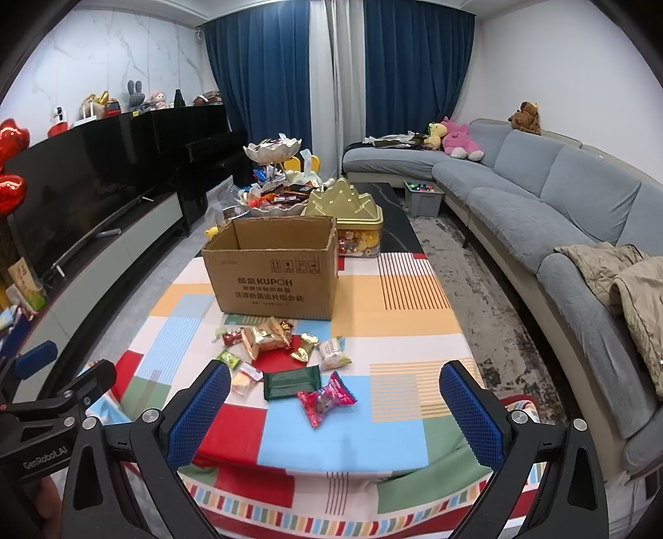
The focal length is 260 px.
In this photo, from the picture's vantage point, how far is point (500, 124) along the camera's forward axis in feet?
5.654

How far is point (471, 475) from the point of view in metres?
0.216

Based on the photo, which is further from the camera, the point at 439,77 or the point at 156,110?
the point at 439,77

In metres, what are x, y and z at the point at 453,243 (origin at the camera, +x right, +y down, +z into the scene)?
(0.762, -0.272, 1.506)

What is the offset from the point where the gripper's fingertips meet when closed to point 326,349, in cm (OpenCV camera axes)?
(-1.5, 6.4, 26.6)

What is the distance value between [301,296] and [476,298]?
974mm

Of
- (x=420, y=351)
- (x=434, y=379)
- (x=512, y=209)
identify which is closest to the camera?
(x=434, y=379)

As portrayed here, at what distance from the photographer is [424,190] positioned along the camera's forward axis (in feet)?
5.788

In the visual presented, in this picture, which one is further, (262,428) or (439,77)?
(439,77)

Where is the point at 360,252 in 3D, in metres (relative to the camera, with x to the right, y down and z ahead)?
(0.064, -0.083, 0.643)

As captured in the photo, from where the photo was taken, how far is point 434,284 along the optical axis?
0.558m

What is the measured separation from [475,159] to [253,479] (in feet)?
8.433

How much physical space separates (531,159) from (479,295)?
120.7 centimetres

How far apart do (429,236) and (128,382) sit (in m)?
1.674

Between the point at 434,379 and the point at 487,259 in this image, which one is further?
the point at 487,259

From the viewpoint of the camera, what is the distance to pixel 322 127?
235.4cm

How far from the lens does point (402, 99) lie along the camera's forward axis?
217.6cm

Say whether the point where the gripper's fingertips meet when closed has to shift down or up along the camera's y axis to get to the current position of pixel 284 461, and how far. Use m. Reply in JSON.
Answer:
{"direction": "down", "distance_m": 0.193}

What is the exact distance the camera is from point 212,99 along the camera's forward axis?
200.3cm

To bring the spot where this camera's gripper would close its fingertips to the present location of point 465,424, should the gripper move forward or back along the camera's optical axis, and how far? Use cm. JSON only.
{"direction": "back", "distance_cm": 5.0}

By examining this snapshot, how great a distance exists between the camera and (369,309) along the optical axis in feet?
1.641

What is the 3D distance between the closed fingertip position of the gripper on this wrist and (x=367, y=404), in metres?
0.254

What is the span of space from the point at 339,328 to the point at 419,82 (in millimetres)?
2911

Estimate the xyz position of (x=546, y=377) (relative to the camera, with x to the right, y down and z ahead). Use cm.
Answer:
(82.6, 35.8, 69.5)

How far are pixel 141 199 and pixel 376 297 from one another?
194.8 cm

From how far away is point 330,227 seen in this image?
0.511m

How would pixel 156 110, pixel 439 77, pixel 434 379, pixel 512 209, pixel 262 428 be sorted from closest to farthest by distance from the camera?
pixel 262 428
pixel 434 379
pixel 512 209
pixel 156 110
pixel 439 77
